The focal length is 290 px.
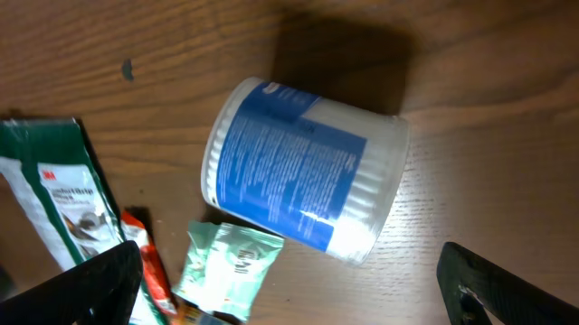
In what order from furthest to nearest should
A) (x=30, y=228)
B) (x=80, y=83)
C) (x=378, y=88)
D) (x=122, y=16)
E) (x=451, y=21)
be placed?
(x=30, y=228)
(x=80, y=83)
(x=122, y=16)
(x=378, y=88)
(x=451, y=21)

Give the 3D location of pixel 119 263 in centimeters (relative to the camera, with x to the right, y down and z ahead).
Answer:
(-4.7, 2.9, 8.3)

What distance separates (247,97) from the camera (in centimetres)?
13.3

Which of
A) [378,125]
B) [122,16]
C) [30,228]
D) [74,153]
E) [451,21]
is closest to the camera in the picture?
[378,125]

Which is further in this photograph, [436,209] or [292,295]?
[292,295]

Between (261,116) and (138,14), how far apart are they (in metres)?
0.131

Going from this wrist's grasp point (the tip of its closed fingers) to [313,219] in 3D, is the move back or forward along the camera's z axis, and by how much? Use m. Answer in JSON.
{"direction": "forward", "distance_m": 0.027}

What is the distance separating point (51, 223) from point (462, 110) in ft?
1.285

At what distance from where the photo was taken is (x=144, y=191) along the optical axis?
0.887 feet

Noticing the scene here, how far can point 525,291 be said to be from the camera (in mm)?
68

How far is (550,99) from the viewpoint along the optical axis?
147mm

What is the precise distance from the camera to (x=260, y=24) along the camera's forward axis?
0.561 feet

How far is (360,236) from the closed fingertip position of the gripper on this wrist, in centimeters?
4.0

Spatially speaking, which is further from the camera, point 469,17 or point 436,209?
point 436,209

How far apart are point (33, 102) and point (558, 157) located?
1.276 feet

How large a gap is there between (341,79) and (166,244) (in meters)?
0.240

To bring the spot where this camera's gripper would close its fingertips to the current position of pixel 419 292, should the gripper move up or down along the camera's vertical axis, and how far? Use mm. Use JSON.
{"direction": "down", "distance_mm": 70}

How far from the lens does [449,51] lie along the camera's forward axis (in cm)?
15.0

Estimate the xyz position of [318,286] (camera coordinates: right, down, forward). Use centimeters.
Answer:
(2.9, 11.3, 26.3)

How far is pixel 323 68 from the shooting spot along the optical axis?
0.172 m

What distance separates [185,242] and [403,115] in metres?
0.231

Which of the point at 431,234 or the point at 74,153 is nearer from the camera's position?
the point at 431,234

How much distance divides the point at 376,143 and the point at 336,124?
0.019 metres

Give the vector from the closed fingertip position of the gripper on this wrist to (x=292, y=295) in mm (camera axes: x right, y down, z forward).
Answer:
(6, 94, 185)

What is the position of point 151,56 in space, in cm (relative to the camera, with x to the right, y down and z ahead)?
(-9.3, -7.3, 20.1)

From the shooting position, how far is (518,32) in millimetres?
138

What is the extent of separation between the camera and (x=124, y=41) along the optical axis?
7.96 inches
